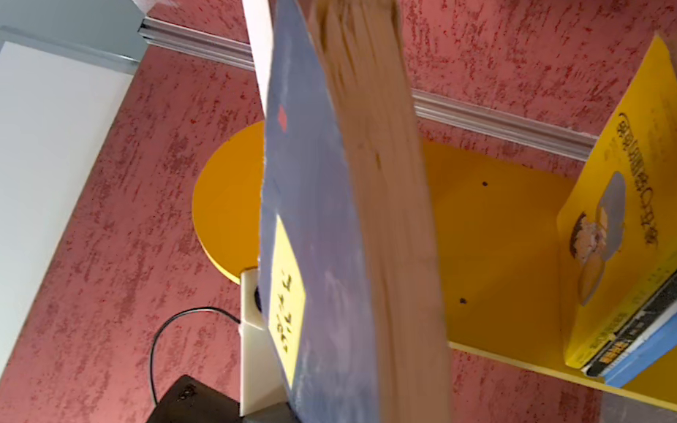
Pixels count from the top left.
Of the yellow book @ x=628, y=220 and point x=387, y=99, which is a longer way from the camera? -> The yellow book @ x=628, y=220.
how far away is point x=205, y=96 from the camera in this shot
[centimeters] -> 98.1 cm.
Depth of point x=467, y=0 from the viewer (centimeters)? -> 60.3 cm.
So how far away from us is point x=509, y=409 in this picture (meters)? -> 0.775 m.
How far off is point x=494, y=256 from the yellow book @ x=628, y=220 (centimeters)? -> 14.9 cm.
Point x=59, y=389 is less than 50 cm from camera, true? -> No.
